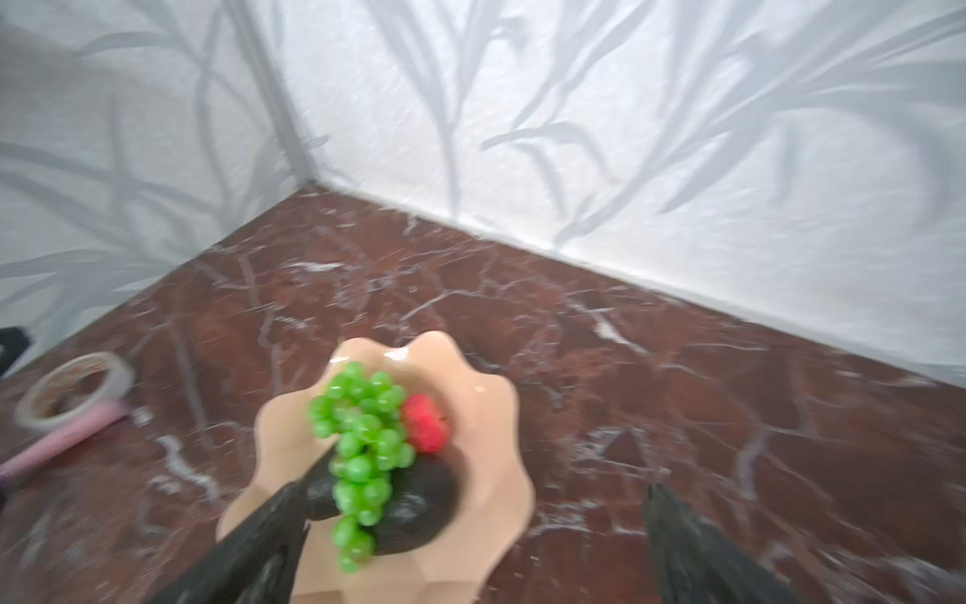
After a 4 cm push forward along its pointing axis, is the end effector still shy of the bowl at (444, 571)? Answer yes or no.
Yes.

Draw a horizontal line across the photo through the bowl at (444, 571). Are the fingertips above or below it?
The fingertips appear above the bowl at (444, 571) in the photo.

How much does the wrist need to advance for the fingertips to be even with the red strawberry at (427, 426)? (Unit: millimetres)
Looks like 172 mm.

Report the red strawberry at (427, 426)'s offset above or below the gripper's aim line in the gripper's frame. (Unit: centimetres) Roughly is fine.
It's 15 cm down in the gripper's frame.

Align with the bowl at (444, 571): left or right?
Left!

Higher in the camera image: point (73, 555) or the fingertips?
The fingertips are higher in the camera image.

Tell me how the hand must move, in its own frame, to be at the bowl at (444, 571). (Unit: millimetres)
Go 19 mm to the left, 209 mm down and 89 mm forward.

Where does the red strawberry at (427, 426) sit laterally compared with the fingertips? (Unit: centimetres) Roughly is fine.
4 cm to the left or so.

